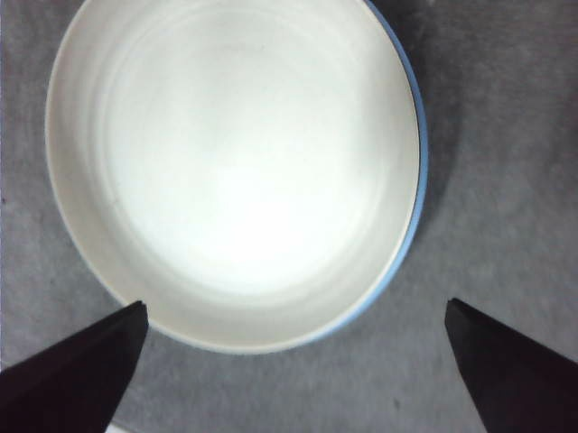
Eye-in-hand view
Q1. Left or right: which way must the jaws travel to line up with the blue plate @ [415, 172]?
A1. Right

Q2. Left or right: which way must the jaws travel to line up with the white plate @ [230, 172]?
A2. Left

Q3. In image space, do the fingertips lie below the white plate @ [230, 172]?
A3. Yes

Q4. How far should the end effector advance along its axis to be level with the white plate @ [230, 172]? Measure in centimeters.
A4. 12.6 centimeters

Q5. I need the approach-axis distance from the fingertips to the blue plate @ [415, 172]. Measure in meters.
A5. 0.072 meters

